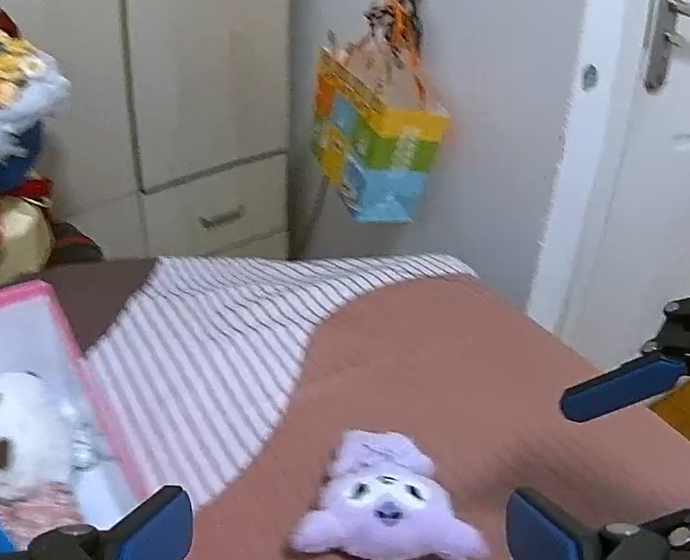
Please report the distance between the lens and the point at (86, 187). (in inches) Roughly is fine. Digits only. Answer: 42
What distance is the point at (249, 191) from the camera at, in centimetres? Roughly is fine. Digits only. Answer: 134
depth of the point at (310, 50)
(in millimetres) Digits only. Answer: 1225
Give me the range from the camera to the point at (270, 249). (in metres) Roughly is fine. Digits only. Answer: 1.45
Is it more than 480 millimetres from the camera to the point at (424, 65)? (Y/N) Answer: Y
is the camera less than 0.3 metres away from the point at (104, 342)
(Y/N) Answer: N
